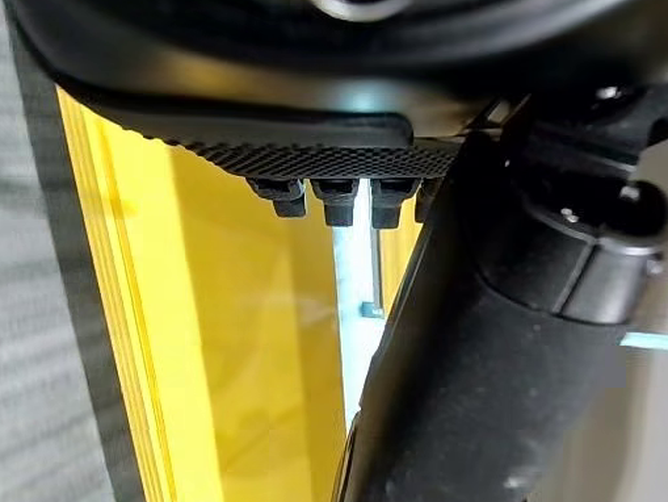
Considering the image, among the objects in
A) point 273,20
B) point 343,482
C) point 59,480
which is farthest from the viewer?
point 59,480

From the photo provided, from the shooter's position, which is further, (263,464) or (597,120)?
(263,464)

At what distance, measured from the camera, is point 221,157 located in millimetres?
85

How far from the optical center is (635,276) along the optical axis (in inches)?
1.93

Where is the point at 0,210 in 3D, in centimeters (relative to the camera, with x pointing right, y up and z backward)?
(-41.3, 5.0, -53.5)

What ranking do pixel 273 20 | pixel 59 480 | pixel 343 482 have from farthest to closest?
1. pixel 59 480
2. pixel 343 482
3. pixel 273 20

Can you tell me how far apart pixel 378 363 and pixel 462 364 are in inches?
0.65

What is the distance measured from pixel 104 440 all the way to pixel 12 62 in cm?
55.1

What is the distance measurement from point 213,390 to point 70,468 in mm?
256

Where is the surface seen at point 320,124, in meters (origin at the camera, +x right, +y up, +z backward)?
(-0.002, 0.019, -0.061)

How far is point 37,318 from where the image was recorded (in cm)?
57.6

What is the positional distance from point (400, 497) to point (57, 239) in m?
0.650

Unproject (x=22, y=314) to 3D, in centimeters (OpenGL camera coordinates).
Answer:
(-40.8, -8.4, -56.3)

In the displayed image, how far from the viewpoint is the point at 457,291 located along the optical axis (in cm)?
5.6

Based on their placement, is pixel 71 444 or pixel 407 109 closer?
pixel 407 109

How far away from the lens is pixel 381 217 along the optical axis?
0.152m

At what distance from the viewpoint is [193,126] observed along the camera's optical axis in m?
0.065

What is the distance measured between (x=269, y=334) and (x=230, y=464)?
199 mm

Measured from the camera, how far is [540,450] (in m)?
0.062

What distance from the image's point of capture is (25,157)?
55.2 centimetres

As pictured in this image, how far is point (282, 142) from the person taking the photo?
0.068 m

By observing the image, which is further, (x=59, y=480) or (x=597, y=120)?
(x=59, y=480)

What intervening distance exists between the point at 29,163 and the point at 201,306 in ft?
0.935
